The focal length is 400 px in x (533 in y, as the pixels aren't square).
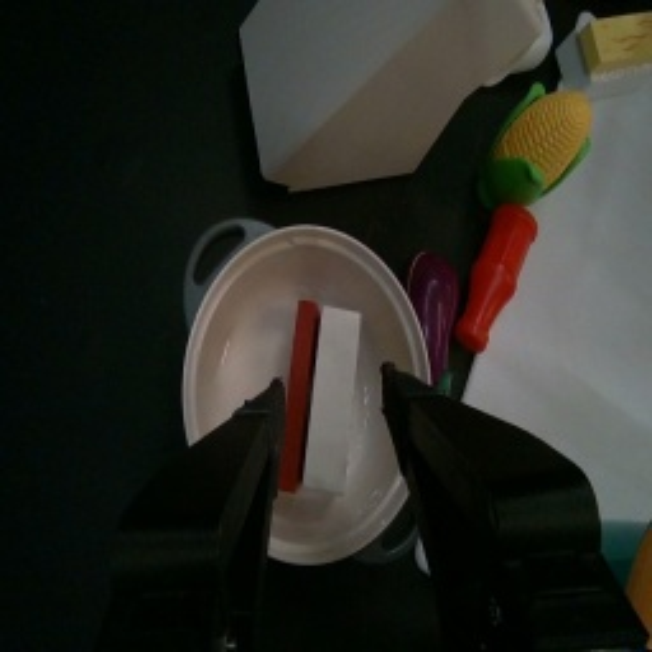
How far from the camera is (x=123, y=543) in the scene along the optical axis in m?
0.070

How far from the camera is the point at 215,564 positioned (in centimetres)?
6.9

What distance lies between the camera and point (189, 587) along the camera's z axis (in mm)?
69

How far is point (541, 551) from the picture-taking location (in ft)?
0.236

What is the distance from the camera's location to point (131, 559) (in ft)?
0.227

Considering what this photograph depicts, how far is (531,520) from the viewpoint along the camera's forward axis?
72 mm

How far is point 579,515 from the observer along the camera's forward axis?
7.2 centimetres

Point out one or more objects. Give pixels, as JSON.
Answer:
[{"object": "corn cob", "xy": [538, 141]}, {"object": "red chilli", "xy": [497, 268]}, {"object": "white knife block", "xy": [385, 92]}, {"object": "white pot", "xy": [243, 332]}, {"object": "salmon sushi", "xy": [327, 398]}]

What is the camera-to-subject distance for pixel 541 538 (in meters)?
0.072
